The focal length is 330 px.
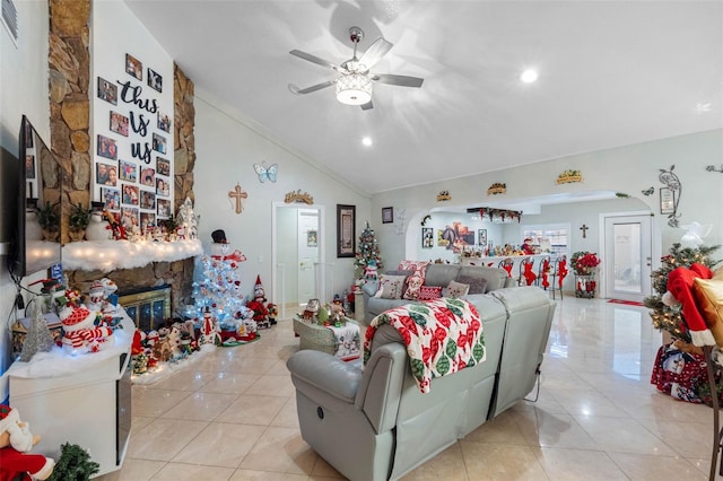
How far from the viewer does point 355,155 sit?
19.6ft

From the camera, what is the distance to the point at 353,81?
2750 mm

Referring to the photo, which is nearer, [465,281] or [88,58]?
[88,58]

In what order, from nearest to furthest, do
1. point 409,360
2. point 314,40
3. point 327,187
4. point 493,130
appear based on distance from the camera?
point 409,360 → point 314,40 → point 493,130 → point 327,187

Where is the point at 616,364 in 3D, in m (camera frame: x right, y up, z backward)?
(2.95, -1.43, -3.80)

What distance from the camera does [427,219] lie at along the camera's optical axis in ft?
26.4

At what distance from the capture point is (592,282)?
7.87 m

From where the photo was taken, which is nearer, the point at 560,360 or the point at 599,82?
the point at 599,82

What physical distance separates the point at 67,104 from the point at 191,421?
3.08 m

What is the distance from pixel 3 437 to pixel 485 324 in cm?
225

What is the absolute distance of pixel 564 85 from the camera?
3359mm

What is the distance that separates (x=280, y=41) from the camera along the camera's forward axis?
3621 millimetres

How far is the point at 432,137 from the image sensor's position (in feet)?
16.1

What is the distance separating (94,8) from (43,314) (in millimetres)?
3003

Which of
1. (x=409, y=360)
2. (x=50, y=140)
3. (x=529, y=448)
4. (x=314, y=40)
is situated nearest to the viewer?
(x=409, y=360)

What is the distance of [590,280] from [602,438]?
22.1 feet

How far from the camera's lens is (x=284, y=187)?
6211 mm

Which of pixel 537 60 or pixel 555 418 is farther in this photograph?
pixel 537 60

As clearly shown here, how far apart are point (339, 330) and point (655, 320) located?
125 inches

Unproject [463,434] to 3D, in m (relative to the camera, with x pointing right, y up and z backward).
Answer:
(0.69, -1.31, -2.22)

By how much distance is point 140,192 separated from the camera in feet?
12.8

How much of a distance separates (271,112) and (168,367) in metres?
3.91

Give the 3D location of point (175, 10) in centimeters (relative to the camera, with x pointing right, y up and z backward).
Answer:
(-197, 244, -349)
